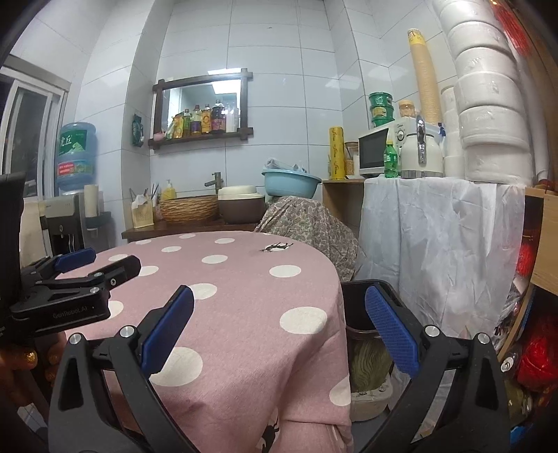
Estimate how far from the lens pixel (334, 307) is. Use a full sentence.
The estimated depth of pixel (334, 307) from the camera is 31.7 centimetres.
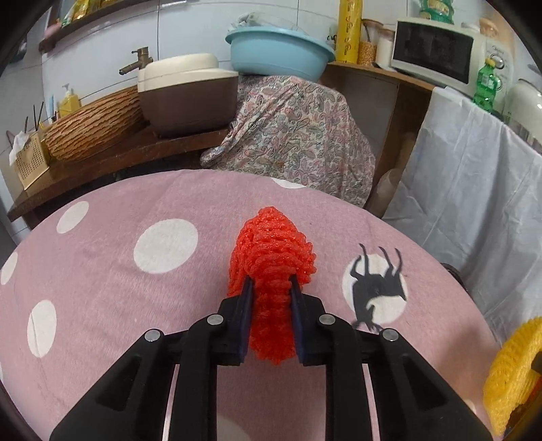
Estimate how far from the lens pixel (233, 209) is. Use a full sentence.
The estimated depth of pixel (233, 209) from the camera is 22.6 centimetres.
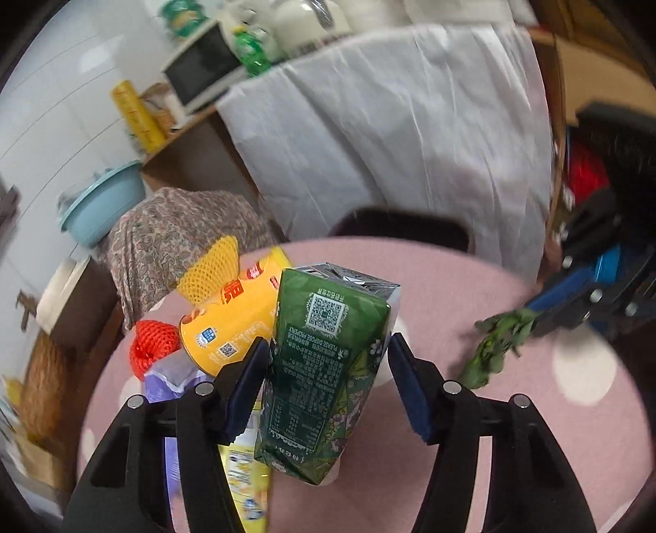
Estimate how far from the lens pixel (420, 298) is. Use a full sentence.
The estimated depth of pixel (420, 298) from the camera is 19.9 centimetres.
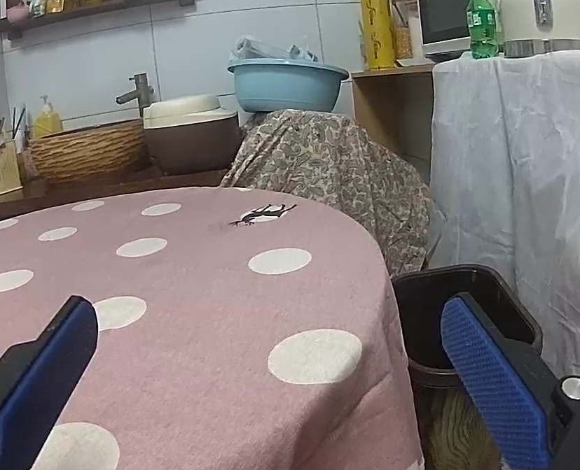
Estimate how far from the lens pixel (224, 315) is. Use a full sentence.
The estimated depth of pixel (224, 315) from the camera is 37.7 centimetres.
